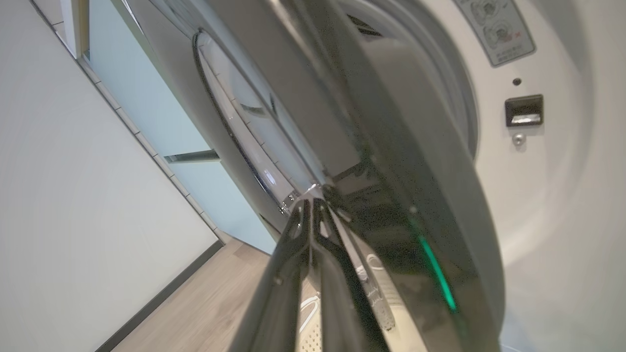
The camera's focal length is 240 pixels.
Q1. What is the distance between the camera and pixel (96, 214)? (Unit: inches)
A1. 34.3 in

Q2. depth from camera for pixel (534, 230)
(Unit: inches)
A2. 7.0 in

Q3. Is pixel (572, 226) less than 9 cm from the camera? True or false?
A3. false

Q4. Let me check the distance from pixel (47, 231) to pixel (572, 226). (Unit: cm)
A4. 124.5 cm

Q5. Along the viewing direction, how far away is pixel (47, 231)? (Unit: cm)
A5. 76.0 cm

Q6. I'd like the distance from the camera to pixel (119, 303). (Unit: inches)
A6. 35.4 in

